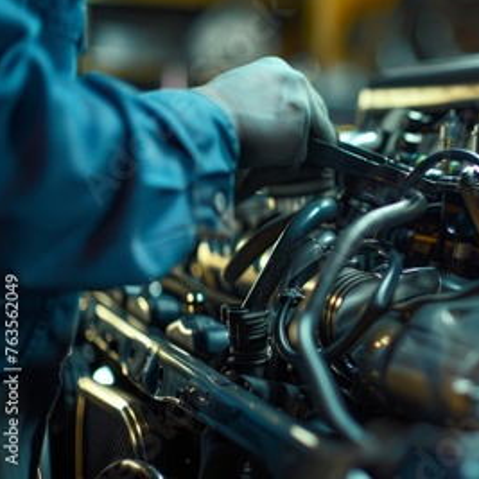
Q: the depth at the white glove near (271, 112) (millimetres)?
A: 1290
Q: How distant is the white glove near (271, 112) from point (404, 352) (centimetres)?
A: 30.3
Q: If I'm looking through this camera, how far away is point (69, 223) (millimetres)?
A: 1119
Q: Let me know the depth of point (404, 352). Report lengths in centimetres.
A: 109.8
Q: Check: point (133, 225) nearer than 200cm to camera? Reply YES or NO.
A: YES
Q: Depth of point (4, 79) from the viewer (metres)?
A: 1.079
